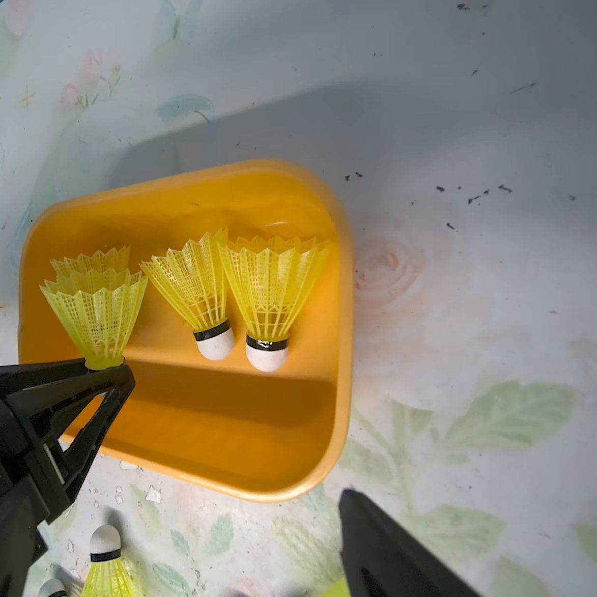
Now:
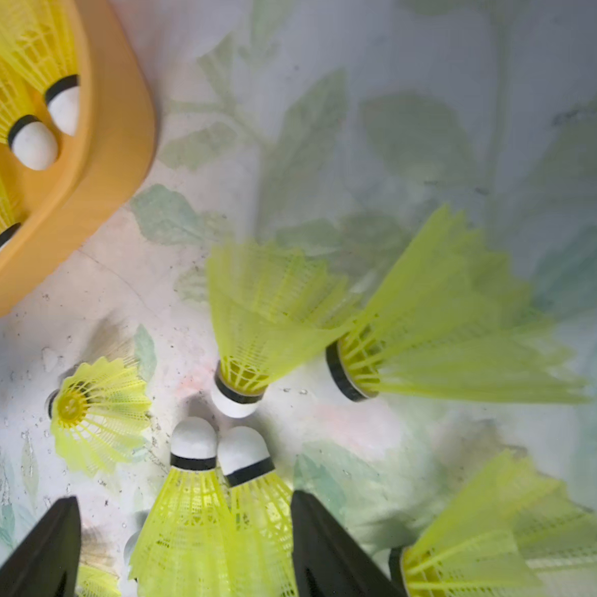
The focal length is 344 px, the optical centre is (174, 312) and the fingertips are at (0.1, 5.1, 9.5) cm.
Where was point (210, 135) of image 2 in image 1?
[370, 458]
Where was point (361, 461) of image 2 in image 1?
out of view
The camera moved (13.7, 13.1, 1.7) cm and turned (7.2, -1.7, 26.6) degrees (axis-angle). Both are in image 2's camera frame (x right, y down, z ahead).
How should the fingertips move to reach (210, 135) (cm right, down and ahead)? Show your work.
Match in image 1: (370, 458)
Lens distortion: small, but non-square pixels can throw off triangulation
Estimated depth ≈ 18.1 cm
Right of the camera ≈ 1.9 cm
Down from the camera ≈ -8.7 cm
From the fingertips = (right, down, depth) − fingertips = (1.9, -8.7, 18.1) − (0.1, 5.1, 9.5) = (1.8, -13.8, 8.6) cm
Between the fingers? no
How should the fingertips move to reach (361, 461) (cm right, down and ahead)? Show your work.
Match in image 1: out of view, so can't triangulate
Estimated depth ≈ 16.5 cm
Right of the camera ≈ 9.0 cm
Down from the camera ≈ 6.6 cm
From the fingertips = (right, down, depth) − fingertips = (9.0, 6.6, 16.5) − (0.1, 5.1, 9.5) = (8.9, 1.5, 7.0) cm
Between the fingers? no
